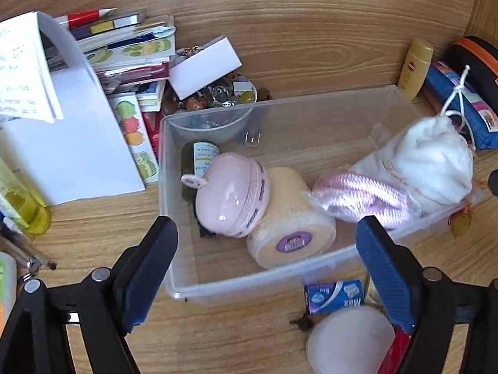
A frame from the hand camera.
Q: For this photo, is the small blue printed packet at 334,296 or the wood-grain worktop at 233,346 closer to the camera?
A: The wood-grain worktop
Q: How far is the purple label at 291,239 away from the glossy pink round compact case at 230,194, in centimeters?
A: Around 5.7 centimeters
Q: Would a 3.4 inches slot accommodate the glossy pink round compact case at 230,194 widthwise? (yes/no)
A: Yes
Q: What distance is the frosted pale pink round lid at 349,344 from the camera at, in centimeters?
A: Around 14.5 centimeters
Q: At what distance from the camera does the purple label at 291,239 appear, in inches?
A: Around 7.4 inches
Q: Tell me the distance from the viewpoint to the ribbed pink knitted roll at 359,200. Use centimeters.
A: Around 16.2 centimeters
